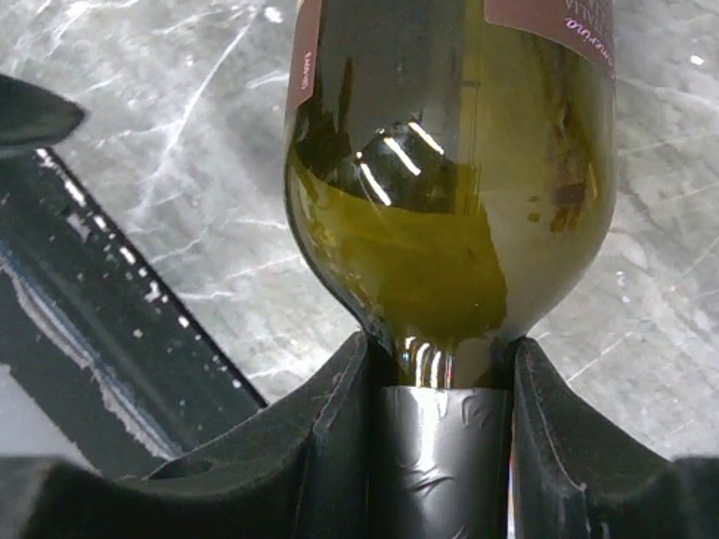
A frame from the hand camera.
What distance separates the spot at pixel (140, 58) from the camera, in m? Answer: 0.310 m
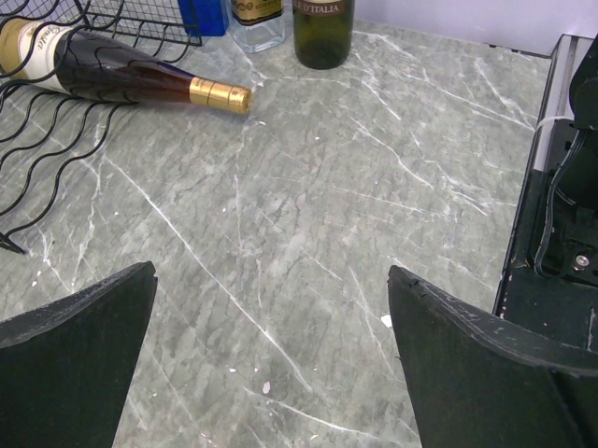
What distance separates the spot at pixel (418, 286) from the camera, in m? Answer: 0.120 m
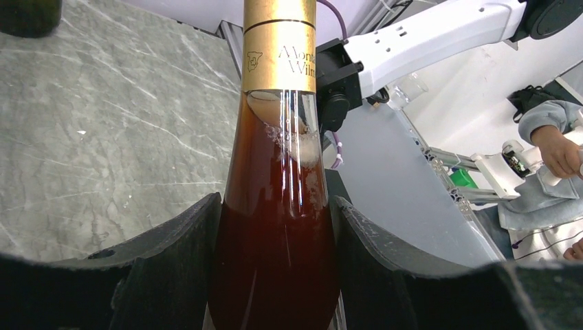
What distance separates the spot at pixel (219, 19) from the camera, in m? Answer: 0.568 m
